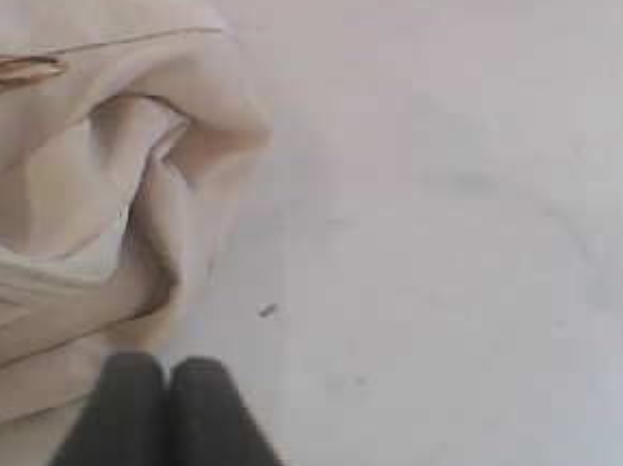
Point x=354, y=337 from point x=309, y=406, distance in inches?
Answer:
Around 1.3 inches.
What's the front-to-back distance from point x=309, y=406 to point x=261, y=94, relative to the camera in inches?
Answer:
About 4.9 inches.
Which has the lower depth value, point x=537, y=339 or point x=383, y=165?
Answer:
It's point x=537, y=339.
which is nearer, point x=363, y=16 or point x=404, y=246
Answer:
Point x=404, y=246 is closer.
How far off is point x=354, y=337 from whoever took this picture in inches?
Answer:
Maybe 13.8 inches.
